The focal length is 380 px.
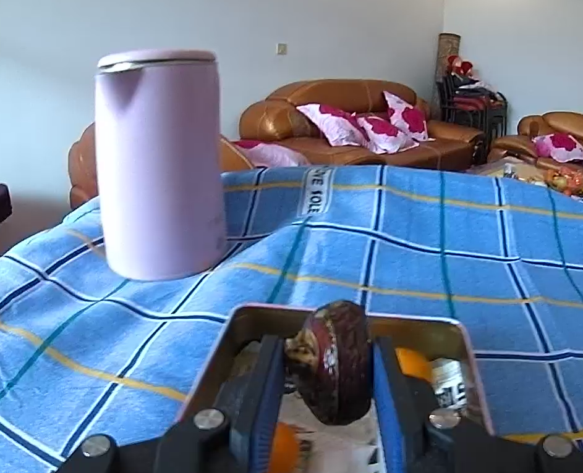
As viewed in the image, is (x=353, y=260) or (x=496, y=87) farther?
(x=496, y=87)

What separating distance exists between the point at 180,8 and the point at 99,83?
216.0 centimetres

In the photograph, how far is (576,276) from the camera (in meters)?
0.335

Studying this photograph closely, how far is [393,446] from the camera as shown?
2.84 inches

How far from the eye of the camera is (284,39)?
100.04 inches

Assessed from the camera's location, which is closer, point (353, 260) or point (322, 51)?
point (353, 260)

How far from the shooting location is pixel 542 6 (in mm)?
2895

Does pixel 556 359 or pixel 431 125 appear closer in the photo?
pixel 556 359

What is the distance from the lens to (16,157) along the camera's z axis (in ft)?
5.196

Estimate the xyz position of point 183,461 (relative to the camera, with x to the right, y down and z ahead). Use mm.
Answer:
(-22, 44, 63)

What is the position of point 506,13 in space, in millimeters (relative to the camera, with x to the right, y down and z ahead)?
(2355, -2598, 3235)

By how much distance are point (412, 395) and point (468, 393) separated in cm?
13.0

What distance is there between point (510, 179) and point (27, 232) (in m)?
2.194

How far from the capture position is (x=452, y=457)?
0.061 m

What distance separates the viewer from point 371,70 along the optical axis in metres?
3.241

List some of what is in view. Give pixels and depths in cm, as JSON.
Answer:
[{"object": "blue plaid tablecloth", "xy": [492, 262], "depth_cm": 36.6}, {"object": "pink-rimmed metal tin", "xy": [452, 326], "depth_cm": 21.6}, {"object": "tall pink kettle", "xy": [158, 163], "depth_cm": 31.4}]

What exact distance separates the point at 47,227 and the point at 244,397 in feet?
7.225

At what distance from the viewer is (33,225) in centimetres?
175.0
